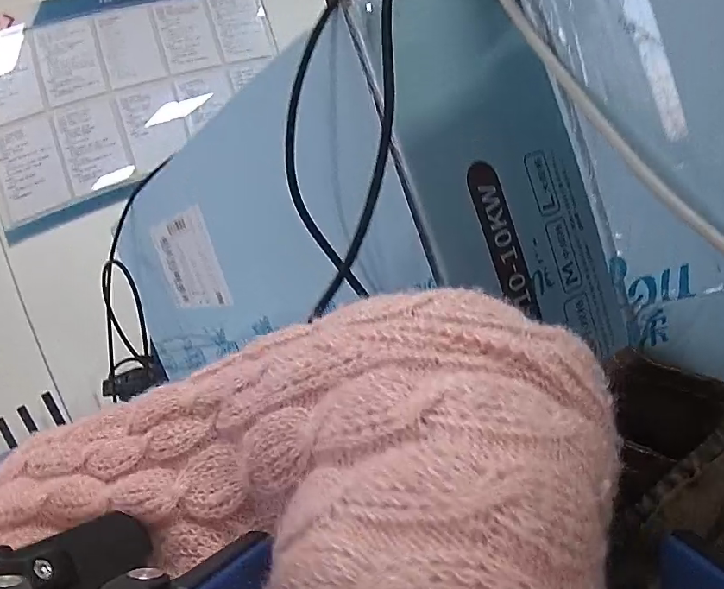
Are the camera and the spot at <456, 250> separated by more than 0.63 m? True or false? false
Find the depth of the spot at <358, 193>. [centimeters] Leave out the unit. 25.9
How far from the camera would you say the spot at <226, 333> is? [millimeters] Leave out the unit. 439
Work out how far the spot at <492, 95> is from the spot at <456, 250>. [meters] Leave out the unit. 0.068
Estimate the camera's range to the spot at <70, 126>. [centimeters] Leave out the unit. 208.6
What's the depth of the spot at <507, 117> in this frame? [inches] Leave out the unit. 10.3
